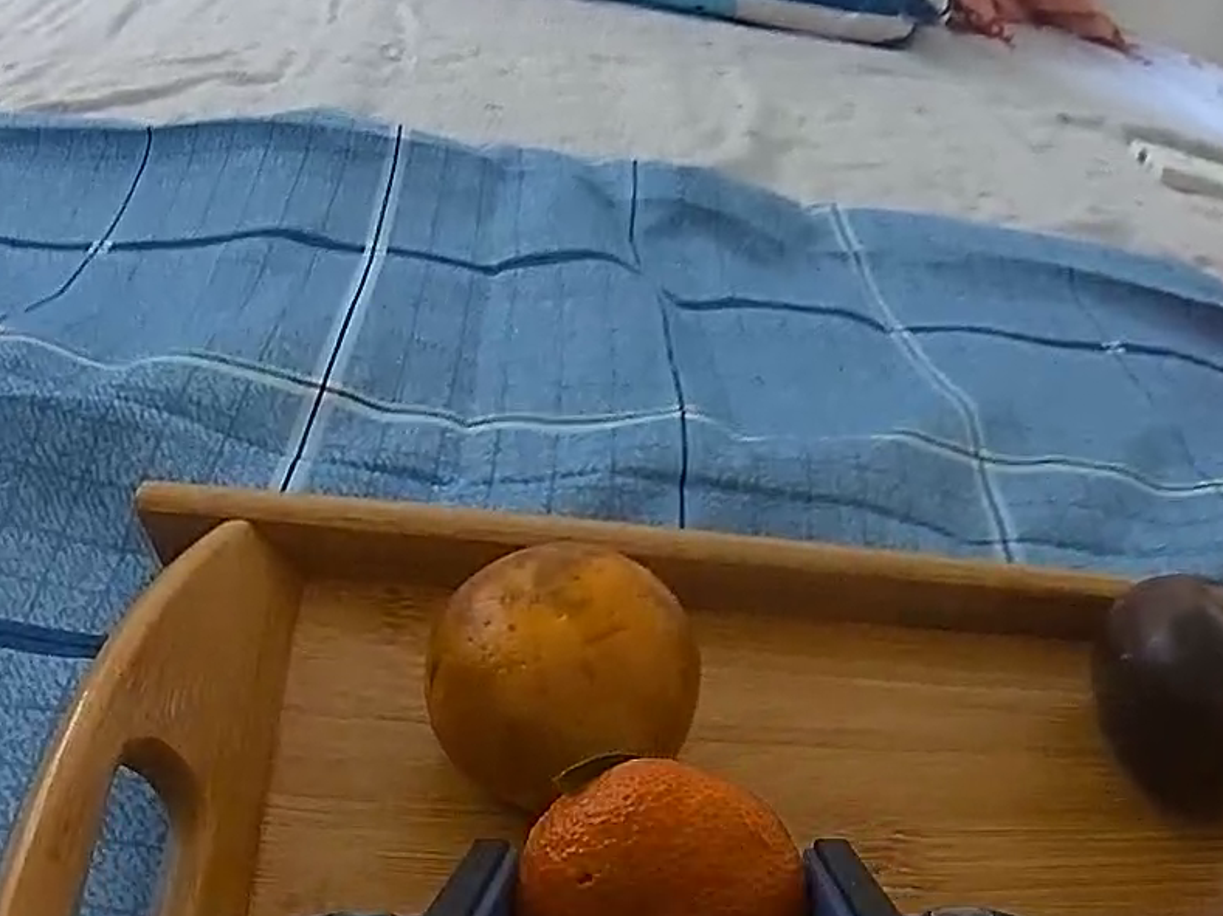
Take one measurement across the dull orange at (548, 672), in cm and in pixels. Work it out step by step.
Actual size: about 5.3 cm
Edge pixels: (429, 722), (685, 615)
Apparent size = sqrt((685 - 429)^2 + (722 - 615)^2) = 277 px
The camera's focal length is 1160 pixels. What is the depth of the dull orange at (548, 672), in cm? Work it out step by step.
Depth = focal length * actual size / apparent size = 1160 * 5.3 / 277 = 22.2 cm
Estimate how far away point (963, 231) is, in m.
0.53
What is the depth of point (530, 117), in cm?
60.3
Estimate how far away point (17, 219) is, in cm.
38.1
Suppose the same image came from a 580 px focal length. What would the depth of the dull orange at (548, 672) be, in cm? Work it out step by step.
Depth = focal length * actual size / apparent size = 580 * 5.3 / 277 = 11.1 cm
